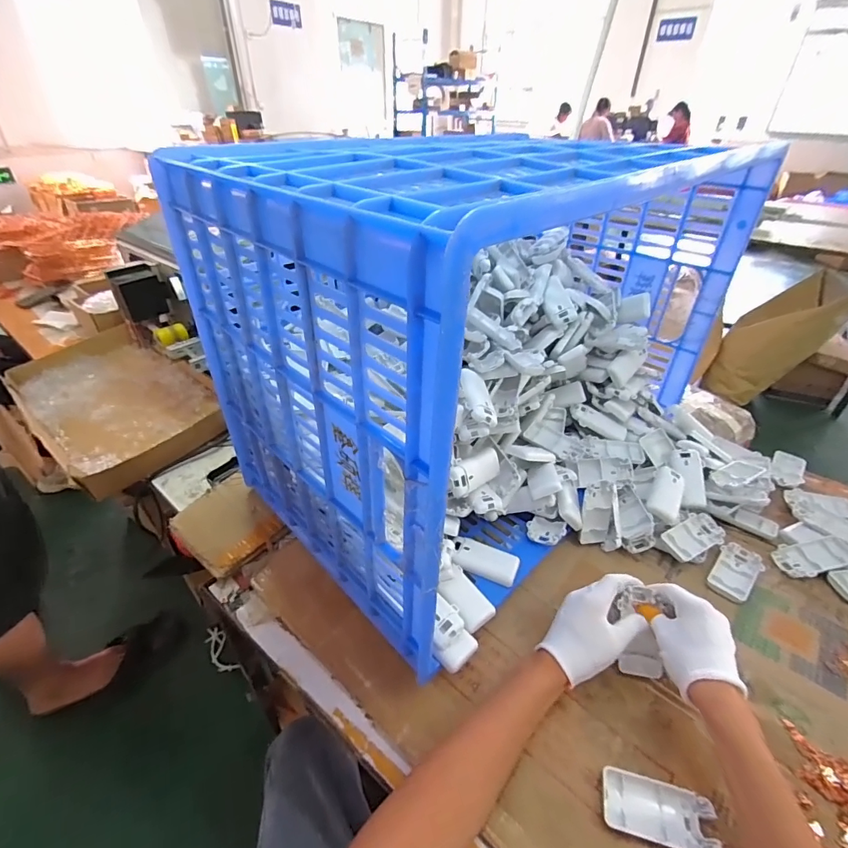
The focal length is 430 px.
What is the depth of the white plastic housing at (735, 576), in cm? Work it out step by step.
Opposite edges: (747, 549), (722, 596)
True span ~ 7.3 cm
Span in pixels = sqrt((747 - 722)**2 + (596 - 549)**2) = 53 px
Distance = focal length * true span / span in pixels = 430 * 7.3 / 53 = 59.2 cm
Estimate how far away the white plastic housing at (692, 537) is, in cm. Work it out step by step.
Opposite edges: (671, 556), (715, 520)
True span ~ 8.0 cm
Span in pixels = sqrt((715 - 671)**2 + (556 - 520)**2) = 57 px
Distance = focal length * true span / span in pixels = 430 * 8.0 / 57 = 60.4 cm
